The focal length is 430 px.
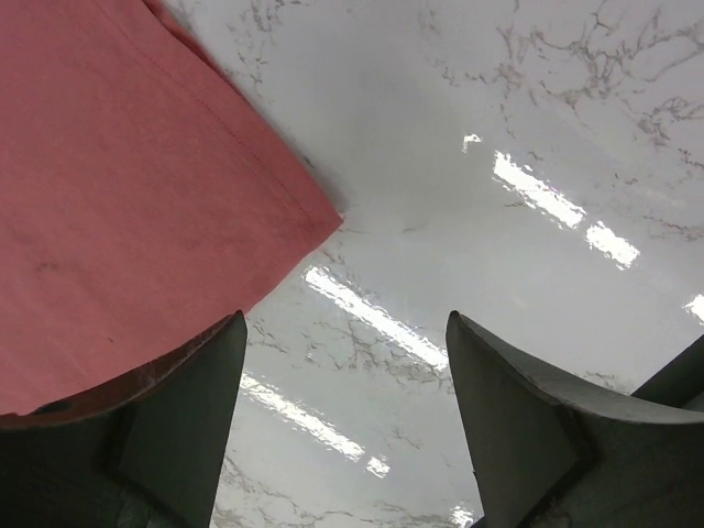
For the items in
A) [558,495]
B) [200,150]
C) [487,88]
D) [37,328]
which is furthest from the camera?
[37,328]

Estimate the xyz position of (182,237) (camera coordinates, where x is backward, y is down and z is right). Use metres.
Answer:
(-0.216, -0.014, -0.085)

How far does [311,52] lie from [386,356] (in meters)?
0.15

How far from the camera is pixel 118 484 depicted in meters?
0.07

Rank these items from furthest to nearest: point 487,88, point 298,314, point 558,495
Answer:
point 298,314, point 487,88, point 558,495

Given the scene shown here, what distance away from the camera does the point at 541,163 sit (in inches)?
6.99

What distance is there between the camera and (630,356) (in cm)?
19.9

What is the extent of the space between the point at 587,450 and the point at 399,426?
0.595 feet

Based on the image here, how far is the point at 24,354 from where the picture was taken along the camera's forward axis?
0.856ft

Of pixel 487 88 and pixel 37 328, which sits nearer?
pixel 487 88

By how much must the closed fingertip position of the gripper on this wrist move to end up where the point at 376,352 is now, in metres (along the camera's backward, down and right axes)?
(-0.071, 0.024, 0.016)

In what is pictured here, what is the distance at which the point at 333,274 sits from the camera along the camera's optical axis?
0.21 meters

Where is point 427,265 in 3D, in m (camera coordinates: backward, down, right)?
(-0.200, 0.000, 0.036)

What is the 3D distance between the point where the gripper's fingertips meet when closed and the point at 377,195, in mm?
70

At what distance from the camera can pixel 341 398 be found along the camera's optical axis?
0.23 metres

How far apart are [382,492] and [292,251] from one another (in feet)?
0.51

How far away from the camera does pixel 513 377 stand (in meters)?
0.09

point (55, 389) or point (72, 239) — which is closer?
point (72, 239)

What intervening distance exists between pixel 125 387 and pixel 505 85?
16.7cm

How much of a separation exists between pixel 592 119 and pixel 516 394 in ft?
0.43

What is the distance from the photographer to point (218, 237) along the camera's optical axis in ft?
0.70

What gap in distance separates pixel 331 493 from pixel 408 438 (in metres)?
0.07

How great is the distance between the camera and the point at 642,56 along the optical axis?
0.524ft

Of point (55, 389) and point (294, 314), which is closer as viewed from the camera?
point (294, 314)

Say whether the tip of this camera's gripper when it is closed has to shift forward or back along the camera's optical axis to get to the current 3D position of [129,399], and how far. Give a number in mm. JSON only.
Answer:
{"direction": "back", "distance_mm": 71}

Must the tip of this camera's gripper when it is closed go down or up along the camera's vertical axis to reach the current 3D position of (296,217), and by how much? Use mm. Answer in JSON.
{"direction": "up", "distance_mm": 43}

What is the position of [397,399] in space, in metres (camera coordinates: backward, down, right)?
(-0.228, 0.071, 0.025)
